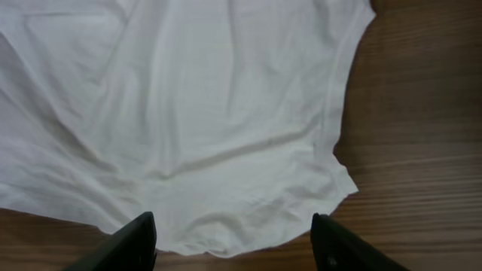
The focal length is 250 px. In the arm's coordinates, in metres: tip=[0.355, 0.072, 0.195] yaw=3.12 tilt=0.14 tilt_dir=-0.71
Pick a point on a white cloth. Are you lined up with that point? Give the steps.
White cloth: at (171, 97)
Going straight down, the gripper lands at: (259, 106)
Error right in the image ≈ -0.106 m
Error up in the image ≈ 0.008 m
Image right, in the arm's axes = (cos(yaw), sin(yaw)) = (cos(3.12), sin(3.12)) = (-1.000, 0.022)
Image up, in the arm's axes = (-sin(yaw), cos(yaw)) = (-0.022, -1.000)
Move = error right · image right + error up · image up = -0.106 · (-1.000, 0.022) + 0.008 · (-0.022, -1.000) = (0.106, -0.010) m
Target = tip + move = (0.355, 0.072) + (0.106, -0.010) = (0.461, 0.062) m
Length of the move = √(0.106² + (-0.010)²) = 0.106 m
Lined up (within 0.02 m)? 0.106 ≥ 0.02, so no
